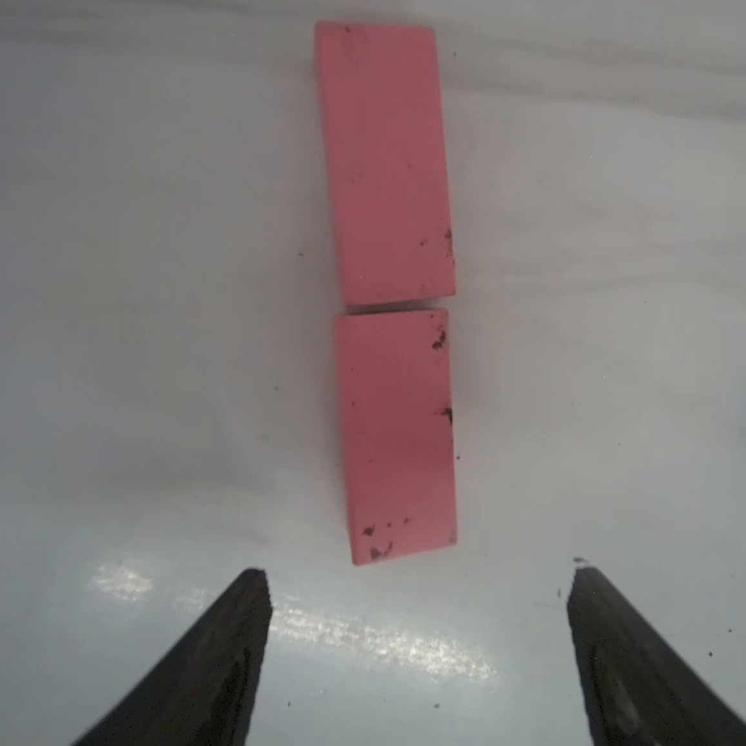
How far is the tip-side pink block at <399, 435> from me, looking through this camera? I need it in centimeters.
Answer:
10.9 cm
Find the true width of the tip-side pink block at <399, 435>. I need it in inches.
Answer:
1.1 in
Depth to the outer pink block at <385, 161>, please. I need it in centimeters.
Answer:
10.1 cm
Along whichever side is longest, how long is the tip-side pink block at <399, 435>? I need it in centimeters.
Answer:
5.9 cm
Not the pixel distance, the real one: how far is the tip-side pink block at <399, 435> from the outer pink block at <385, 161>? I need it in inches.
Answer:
2.4 in
